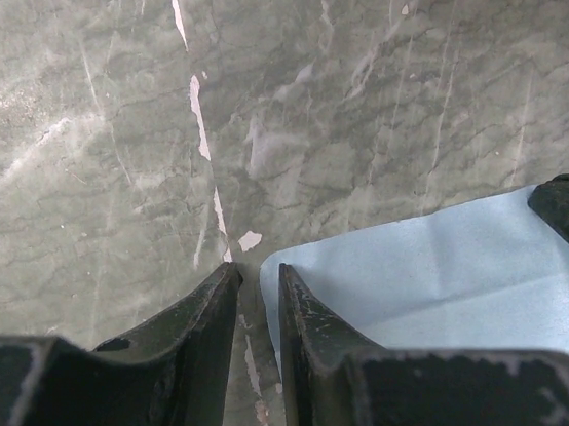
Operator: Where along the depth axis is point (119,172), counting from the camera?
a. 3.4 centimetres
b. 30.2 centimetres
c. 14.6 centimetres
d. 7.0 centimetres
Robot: c.
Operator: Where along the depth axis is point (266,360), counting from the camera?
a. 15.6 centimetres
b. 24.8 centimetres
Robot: a.
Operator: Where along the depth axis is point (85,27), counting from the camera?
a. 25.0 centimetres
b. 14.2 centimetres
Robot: b.
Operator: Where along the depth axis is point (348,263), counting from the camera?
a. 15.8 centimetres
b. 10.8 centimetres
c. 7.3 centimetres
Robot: a.
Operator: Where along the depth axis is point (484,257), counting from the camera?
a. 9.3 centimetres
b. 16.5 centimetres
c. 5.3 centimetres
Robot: b.
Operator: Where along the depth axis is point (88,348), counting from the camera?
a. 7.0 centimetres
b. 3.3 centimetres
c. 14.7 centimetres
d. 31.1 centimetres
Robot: c.
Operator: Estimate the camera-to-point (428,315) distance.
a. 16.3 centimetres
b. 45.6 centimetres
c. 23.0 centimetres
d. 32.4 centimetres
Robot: a.
